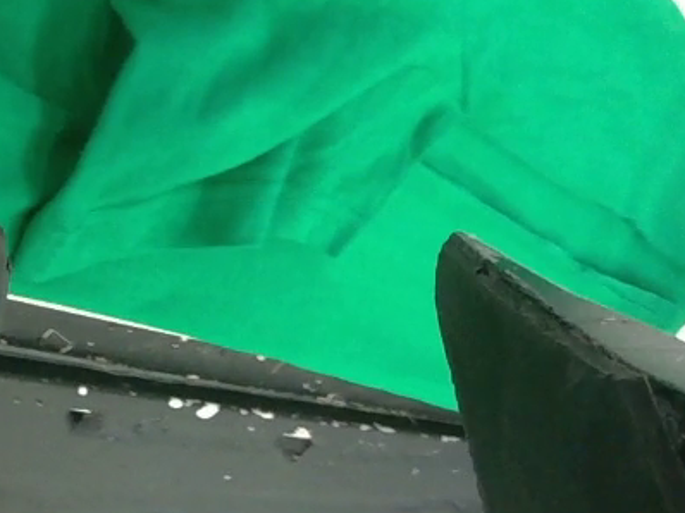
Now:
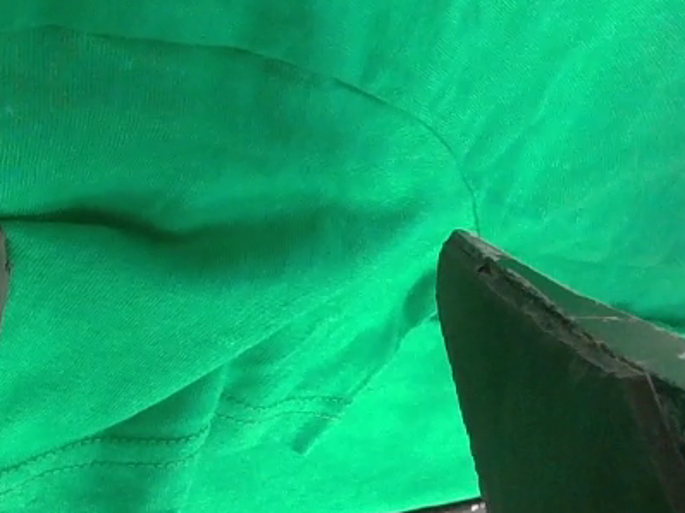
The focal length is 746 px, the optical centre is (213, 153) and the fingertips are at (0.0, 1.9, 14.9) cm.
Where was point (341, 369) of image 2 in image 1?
[367, 183]
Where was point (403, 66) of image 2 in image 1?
out of view
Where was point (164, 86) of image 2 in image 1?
out of view
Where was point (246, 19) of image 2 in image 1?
out of view
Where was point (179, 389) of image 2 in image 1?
[263, 152]
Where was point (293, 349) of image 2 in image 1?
[339, 140]
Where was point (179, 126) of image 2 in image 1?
out of view
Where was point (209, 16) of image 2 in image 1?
out of view
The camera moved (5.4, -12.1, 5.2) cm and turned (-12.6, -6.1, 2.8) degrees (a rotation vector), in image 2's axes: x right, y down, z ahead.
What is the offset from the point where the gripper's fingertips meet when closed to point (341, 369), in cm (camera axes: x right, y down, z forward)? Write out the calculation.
Match in image 1: (367, 183)
Lens distortion: small
With the camera's turn undone = (367, 183) rotated by (12.6, 6.1, -2.8) degrees = (453, 6)
Shift in y = 6 − 369 = -363 px
Pixels from centre = 6 − 153 = -147 px
Depth = (focal length × move down − pixels from centre × move ahead) / shift = (746 × (-12.1) − (-147) × 5.2) / (-363) = (-9026.6 − (-764.4)) / (-363) = -8262.2 / (-363) = 22.8 cm
Right of the camera = (x − centre x) × depth / focal length = (341 − 213) × 22.8 / 746 = 3.9 cm
Down from the camera = (y − centre y) × depth / focal length = (369 − 153) × 22.8 / 746 = 6.6 cm
From the fingertips = (right, down, depth) − fingertips = (3.9, 6.6, 22.8) − (0.0, 1.9, 14.9) = (3.9, 4.7, 7.9) cm
Between the fingers? no
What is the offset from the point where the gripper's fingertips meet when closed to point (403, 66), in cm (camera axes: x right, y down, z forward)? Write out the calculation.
Match in image 1: out of view, so can't triangulate
Depth by eye ≈ 17.5 cm
Right of the camera = (x − centre x) × depth / focal length = (403 − 213) × 17.5 / 746 = 4.5 cm
Down from the camera = (y − centre y) × depth / focal length = (66 − 153) × 17.5 / 746 = -2.0 cm
From the fingertips = (right, down, depth) − fingertips = (4.5, -2.0, 17.5) − (0.0, 1.9, 14.9) = (4.5, -3.9, 2.6) cm
Between the fingers? no
